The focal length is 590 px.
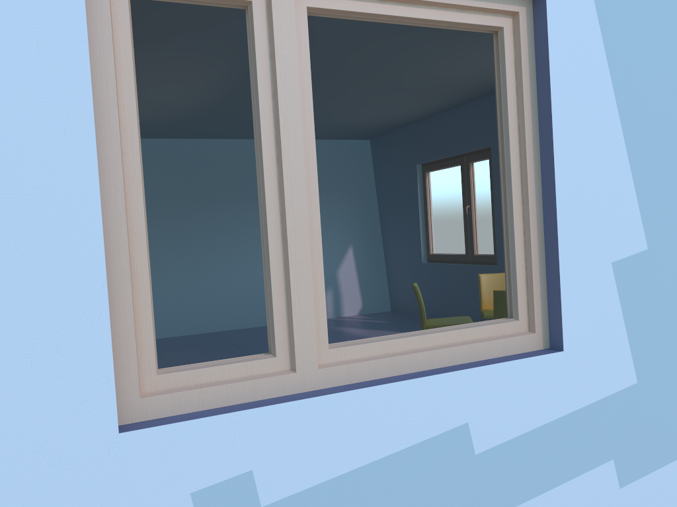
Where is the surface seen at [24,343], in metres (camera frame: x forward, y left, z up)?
(1.38, 0.74, -0.21)

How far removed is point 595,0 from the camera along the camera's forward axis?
211 centimetres

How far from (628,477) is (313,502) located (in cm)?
128

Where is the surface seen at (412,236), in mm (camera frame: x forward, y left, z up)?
(7701, -977, 221)

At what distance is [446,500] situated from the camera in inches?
73.7

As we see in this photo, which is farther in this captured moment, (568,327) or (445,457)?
(568,327)

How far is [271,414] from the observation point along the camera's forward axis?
1633 millimetres

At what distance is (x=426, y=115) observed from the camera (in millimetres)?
6966

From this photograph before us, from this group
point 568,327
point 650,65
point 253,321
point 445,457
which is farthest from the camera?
point 253,321

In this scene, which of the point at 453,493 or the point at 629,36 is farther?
the point at 629,36

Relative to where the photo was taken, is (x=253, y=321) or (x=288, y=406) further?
(x=253, y=321)

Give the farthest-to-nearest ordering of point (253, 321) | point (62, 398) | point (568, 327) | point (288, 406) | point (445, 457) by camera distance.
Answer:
point (253, 321), point (568, 327), point (445, 457), point (288, 406), point (62, 398)

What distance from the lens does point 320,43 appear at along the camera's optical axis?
409 centimetres

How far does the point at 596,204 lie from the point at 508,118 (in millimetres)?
451

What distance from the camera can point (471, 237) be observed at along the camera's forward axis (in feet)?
21.8

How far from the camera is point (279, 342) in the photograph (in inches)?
68.4

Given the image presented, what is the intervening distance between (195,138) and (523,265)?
245 inches

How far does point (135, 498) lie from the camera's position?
4.88ft

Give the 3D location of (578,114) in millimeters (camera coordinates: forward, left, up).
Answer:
(2085, -855, 495)

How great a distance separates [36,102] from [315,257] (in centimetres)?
84

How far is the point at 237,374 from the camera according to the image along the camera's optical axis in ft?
5.53

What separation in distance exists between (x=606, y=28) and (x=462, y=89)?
146 inches

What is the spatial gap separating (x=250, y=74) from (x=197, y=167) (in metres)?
6.04
